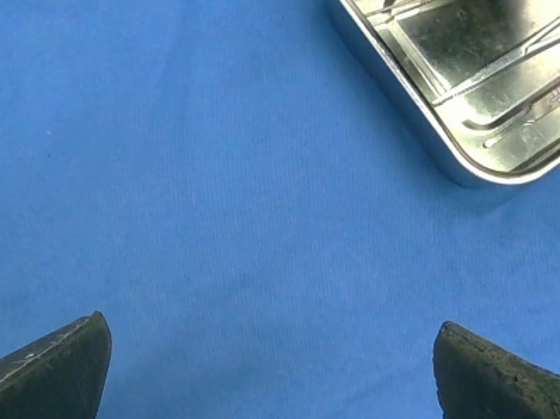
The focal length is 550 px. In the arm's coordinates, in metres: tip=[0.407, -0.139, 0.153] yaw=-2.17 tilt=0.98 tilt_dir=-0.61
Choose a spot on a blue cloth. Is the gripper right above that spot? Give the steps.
Blue cloth: pixel (134, 128)
Spot straight below the gripper: (267, 330)
Offset right in the picture ≈ -0.072 m
Offset up in the picture ≈ 0.107 m
Picture right, in the arm's axes = (cos(yaw), sin(yaw)) = (cos(-2.17), sin(-2.17)) = (-0.564, -0.826)
Picture up, in the arm's axes = (-sin(yaw), cos(yaw)) = (0.826, -0.564)
Move = offset right * picture right + offset up * picture up = -0.072 * (-0.564, -0.826) + 0.107 * (0.826, -0.564) = (0.129, -0.001) m
Goal = tip + move = (0.407, -0.139) + (0.129, -0.001) = (0.536, -0.140) m
Length of the move = sqrt(0.129^2 + (-0.001)^2) = 0.129 m
Lined up (within 0.02 m)? 0.129 >= 0.02, so no
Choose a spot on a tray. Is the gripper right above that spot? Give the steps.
Tray: pixel (427, 24)
Spot straight below the gripper: (267, 330)
Offset right in the picture ≈ 0.087 m
Offset up in the picture ≈ 0.166 m
Picture right, in the arm's axes = (cos(yaw), sin(yaw)) = (cos(-2.17), sin(-2.17)) = (-0.564, -0.826)
Picture up, in the arm's axes = (-sin(yaw), cos(yaw)) = (0.826, -0.564)
Move = offset right * picture right + offset up * picture up = 0.087 * (-0.564, -0.826) + 0.166 * (0.826, -0.564) = (0.088, -0.165) m
Goal = tip + move = (0.407, -0.139) + (0.088, -0.165) = (0.495, -0.304) m
Length of the move = sqrt(0.088^2 + (-0.165)^2) = 0.187 m
Lined up (within 0.02 m)? 0.187 >= 0.02, so no
